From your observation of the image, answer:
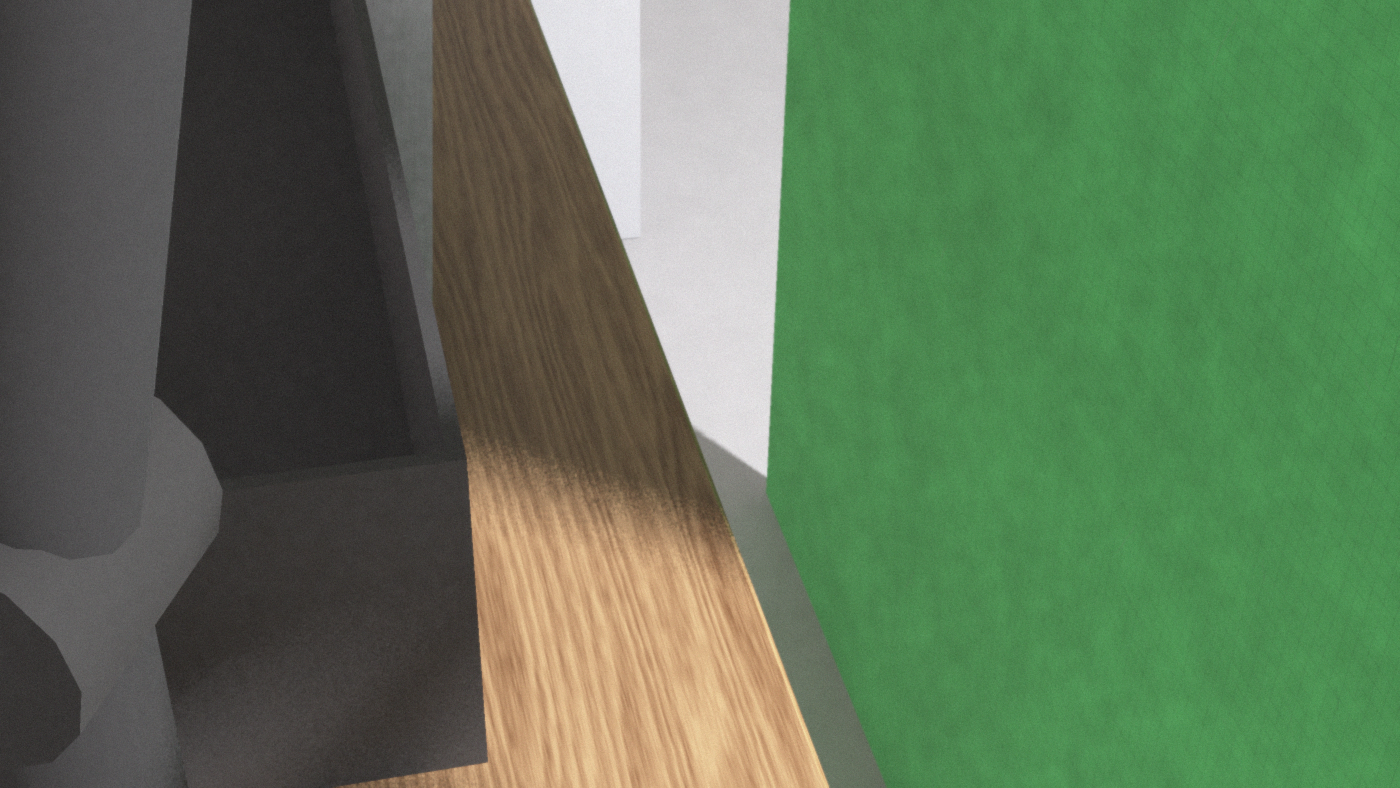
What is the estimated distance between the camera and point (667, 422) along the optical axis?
746 mm

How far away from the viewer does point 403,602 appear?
561 mm

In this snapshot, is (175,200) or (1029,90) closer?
(175,200)

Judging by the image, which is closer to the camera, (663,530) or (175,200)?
(663,530)

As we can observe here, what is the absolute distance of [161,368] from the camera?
0.76m

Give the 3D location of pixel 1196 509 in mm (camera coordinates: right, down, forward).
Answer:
(258, 60, 1026)

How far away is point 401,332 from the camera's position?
27.65 inches

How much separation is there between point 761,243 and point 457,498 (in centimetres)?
185.1

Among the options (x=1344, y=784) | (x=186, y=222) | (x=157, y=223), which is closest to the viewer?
(x=157, y=223)

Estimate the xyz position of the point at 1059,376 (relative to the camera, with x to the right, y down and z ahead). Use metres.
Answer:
(0.216, -0.011, 1.188)

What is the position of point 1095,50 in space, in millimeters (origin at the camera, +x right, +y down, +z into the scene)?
(215, -187, 1076)

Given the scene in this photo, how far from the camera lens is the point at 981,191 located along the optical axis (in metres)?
1.28

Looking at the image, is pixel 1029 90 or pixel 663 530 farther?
pixel 1029 90

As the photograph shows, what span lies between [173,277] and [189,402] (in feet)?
0.29

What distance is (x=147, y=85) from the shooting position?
1.148 ft

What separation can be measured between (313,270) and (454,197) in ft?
0.27

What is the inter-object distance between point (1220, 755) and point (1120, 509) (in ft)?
0.51

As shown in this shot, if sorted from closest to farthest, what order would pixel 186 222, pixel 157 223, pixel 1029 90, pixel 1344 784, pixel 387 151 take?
1. pixel 157 223
2. pixel 387 151
3. pixel 186 222
4. pixel 1344 784
5. pixel 1029 90

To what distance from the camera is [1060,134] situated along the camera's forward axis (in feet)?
3.74

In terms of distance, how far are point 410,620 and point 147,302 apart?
19.7cm

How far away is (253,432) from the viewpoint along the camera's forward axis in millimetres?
731

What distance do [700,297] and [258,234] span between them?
145.7 cm

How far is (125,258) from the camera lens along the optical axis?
0.37 m
